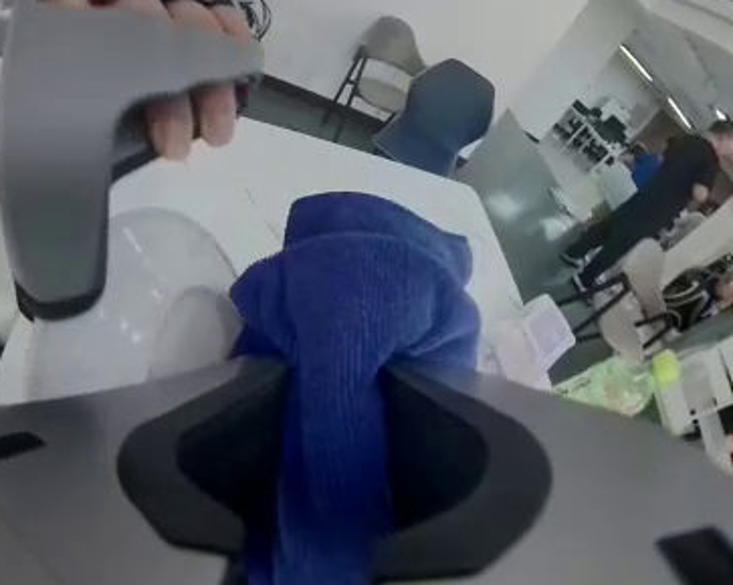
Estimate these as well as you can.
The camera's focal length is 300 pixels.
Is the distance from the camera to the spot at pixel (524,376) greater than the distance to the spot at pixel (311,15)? no
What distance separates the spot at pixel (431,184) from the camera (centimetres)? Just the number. 59.8
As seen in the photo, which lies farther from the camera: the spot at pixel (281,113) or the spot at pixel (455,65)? spot at pixel (281,113)
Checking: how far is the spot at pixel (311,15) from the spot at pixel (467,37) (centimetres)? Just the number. 97.2
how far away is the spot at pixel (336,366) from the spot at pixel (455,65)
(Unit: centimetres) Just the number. 155.7
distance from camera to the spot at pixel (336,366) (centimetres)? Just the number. 9.3
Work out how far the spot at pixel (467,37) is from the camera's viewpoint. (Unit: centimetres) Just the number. 138.7
